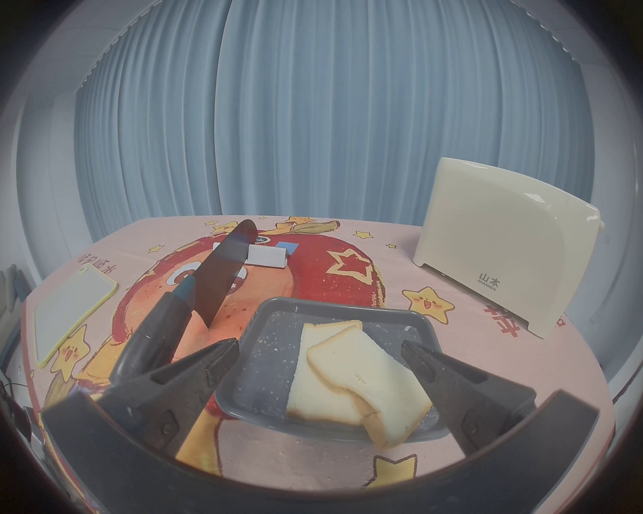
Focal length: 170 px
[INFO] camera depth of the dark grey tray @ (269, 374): 106 millimetres.
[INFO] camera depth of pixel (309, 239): 319 millimetres.
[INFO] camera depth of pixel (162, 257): 248 millimetres.
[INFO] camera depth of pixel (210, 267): 133 millimetres.
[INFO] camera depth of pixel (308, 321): 151 millimetres.
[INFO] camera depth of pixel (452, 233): 188 millimetres.
